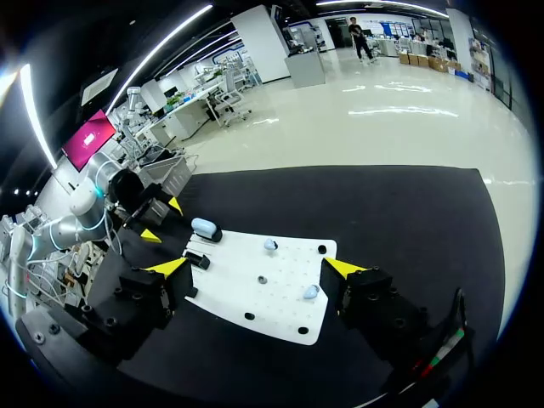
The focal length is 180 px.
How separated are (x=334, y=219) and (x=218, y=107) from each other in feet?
10.79

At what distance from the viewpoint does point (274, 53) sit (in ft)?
12.81

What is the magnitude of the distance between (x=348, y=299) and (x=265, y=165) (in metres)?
1.83

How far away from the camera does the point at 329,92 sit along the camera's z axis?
2.70m

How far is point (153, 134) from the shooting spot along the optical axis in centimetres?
378.0

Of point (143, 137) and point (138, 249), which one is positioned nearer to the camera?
point (138, 249)

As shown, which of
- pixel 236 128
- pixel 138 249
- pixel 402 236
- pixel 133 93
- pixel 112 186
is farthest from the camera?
pixel 236 128

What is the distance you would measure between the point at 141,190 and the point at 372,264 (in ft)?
1.52

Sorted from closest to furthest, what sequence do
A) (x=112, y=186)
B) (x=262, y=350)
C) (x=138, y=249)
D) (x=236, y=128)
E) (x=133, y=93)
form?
1. (x=262, y=350)
2. (x=112, y=186)
3. (x=138, y=249)
4. (x=133, y=93)
5. (x=236, y=128)

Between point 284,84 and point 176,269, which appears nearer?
point 176,269

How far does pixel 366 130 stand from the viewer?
162.8 cm

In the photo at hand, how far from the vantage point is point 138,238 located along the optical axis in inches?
18.58

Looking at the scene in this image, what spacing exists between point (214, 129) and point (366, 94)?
292.3 centimetres

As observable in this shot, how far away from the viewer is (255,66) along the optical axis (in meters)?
4.35

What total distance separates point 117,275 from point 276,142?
203.6 centimetres

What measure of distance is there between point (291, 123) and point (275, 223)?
2.29 meters

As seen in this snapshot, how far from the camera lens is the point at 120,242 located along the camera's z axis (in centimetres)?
50.5

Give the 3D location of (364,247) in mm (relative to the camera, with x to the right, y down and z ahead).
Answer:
(154, 74, 233)

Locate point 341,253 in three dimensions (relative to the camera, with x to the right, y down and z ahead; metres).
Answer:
(0.119, 0.083, 0.243)

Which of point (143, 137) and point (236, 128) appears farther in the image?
point (143, 137)

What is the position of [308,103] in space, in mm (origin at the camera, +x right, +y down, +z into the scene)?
(774, -1575, 2606)

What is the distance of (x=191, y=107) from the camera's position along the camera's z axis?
367.6 centimetres

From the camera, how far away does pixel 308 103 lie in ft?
8.58
